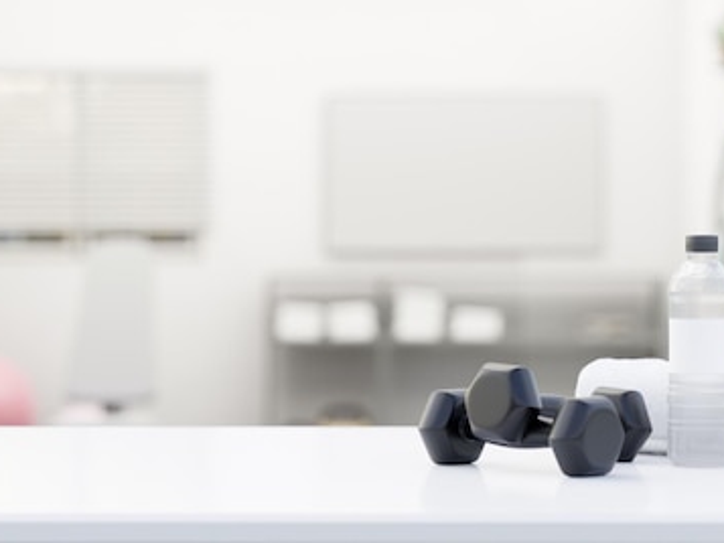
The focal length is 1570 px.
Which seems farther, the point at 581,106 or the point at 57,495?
the point at 581,106

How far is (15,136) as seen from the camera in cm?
716

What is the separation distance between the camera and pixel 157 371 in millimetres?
7219

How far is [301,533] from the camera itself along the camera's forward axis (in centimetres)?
97

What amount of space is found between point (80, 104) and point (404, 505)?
634 cm

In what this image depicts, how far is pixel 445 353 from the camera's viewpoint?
718 centimetres

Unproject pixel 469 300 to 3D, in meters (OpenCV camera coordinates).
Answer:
(0.48, 0.13, 7.07)

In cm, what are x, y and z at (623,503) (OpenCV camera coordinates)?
(17, 15, 105)

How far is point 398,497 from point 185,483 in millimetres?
171

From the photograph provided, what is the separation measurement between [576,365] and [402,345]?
2.69 feet

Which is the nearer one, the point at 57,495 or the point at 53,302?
the point at 57,495

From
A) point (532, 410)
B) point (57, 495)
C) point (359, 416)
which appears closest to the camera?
point (57, 495)

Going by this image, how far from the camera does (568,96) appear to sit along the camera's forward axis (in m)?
7.27

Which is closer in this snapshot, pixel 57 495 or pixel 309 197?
pixel 57 495

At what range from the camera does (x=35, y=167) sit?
7.16 metres

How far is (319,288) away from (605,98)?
1597 mm

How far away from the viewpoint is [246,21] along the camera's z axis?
23.7 ft

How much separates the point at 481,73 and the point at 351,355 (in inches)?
56.3

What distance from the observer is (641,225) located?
24.0 feet

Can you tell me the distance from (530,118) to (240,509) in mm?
6345

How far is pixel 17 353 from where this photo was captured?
718cm

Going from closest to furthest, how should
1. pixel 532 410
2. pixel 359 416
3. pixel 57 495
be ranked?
1. pixel 57 495
2. pixel 532 410
3. pixel 359 416

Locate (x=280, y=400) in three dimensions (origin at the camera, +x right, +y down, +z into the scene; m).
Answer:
(-0.36, 0.58, 7.04)
